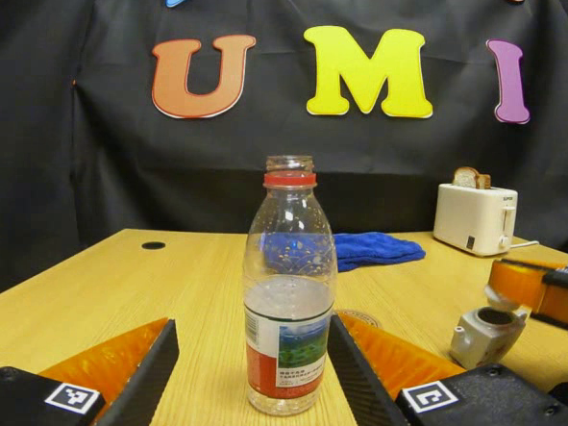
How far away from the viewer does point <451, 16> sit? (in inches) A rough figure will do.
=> That's 25 in.
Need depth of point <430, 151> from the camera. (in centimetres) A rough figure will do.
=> 72 cm or so.
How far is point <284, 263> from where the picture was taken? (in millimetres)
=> 161 mm from the camera.
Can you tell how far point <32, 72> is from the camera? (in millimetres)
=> 486 mm from the camera.
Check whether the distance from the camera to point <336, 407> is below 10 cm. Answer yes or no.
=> No.
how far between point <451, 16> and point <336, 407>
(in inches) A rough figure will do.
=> ~42 in
